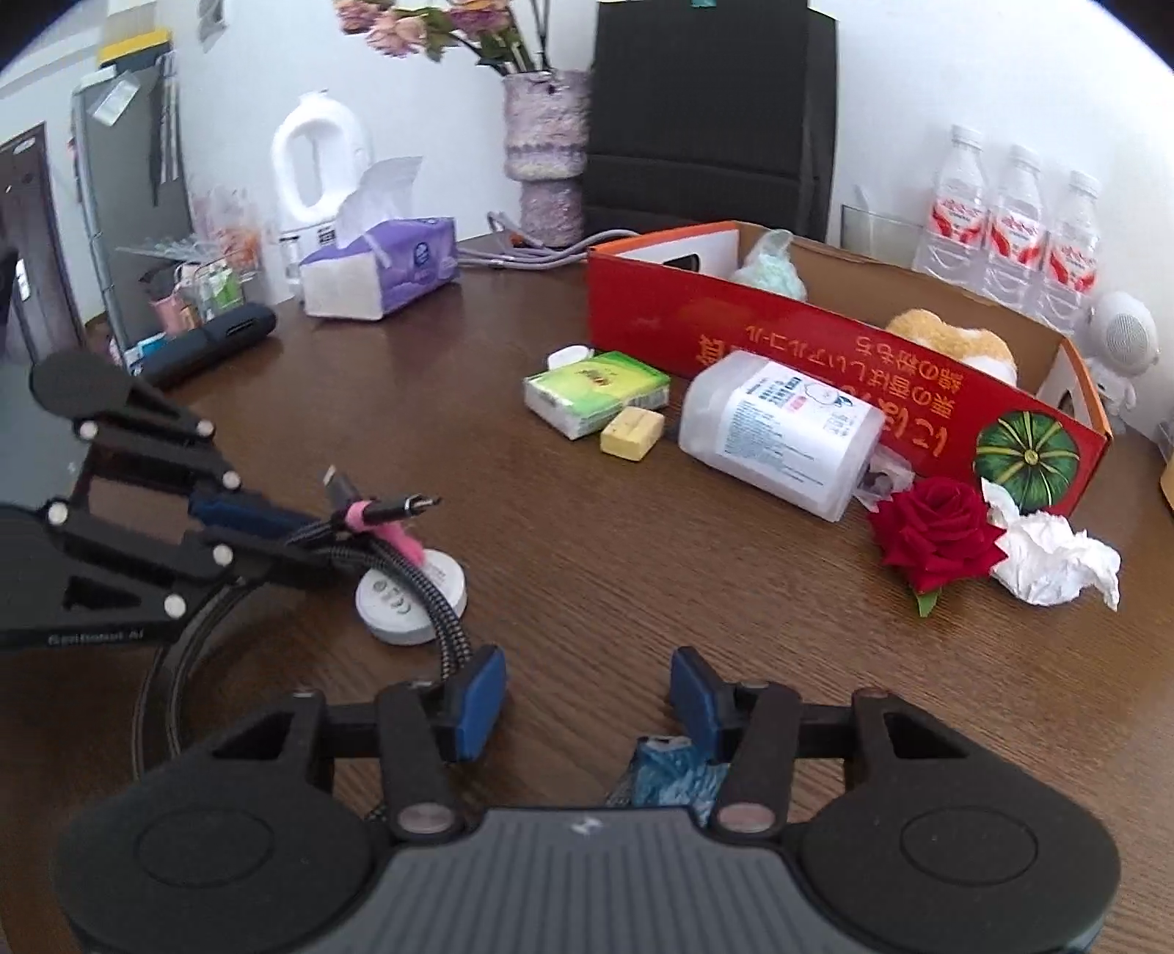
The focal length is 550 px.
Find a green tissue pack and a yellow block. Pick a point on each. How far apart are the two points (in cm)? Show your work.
Green tissue pack: at (595, 390), depth ≈ 27.7 cm
Yellow block: at (633, 434), depth ≈ 26.1 cm
Offset in the image plane ≈ 3.2 cm
Depth offset = 27.7 - 26.1 = 1.6 cm
Distance = √(offset in the image plane² + depth offset²) = √(3.2² + 1.6²) = 3.6 cm
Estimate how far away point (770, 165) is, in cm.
40.0
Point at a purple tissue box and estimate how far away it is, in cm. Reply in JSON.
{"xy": [382, 272], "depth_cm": 40.4}
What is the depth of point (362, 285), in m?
0.408
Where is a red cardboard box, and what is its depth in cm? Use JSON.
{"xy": [808, 346], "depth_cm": 26.2}
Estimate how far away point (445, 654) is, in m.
0.162
